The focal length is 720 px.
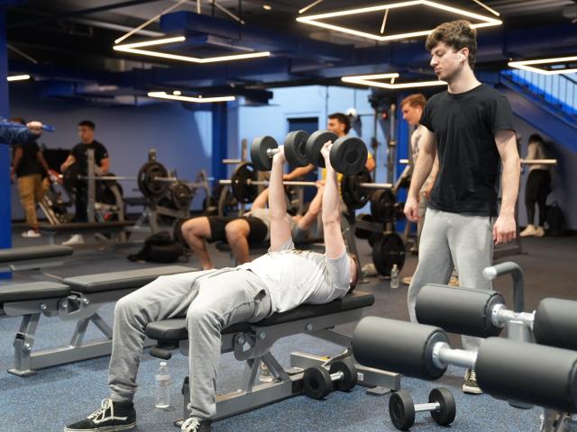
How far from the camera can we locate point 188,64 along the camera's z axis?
1102 centimetres

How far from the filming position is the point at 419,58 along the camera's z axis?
321 inches

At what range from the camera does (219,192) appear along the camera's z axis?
995cm

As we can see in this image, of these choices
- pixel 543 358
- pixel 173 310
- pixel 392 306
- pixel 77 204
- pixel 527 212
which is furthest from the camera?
pixel 527 212

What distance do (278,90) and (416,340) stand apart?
43.5 feet

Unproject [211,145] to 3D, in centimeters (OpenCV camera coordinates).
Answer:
(-151, -139, 1407)

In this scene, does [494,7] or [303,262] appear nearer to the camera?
[303,262]

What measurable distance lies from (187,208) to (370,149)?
18.1 feet

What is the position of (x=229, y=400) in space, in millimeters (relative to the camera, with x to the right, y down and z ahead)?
(-220, 689, 2666)

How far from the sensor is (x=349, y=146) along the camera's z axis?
2.79 m

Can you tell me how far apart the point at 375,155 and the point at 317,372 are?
9.90 m

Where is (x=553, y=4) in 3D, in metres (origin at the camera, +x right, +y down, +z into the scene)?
(3.15, -2.53, 8.54)

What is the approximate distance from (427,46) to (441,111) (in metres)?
0.27

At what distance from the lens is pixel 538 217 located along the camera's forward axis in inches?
428

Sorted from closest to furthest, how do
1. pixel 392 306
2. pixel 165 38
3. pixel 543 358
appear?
pixel 543 358 → pixel 392 306 → pixel 165 38

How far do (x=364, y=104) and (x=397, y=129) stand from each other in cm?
172

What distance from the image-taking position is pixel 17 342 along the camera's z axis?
127 inches

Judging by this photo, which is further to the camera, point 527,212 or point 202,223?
point 527,212

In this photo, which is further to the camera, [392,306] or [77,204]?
[77,204]

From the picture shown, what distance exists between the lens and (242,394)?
272cm

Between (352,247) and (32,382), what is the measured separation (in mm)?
3073

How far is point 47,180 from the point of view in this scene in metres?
9.54

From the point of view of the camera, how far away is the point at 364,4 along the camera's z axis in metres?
5.25
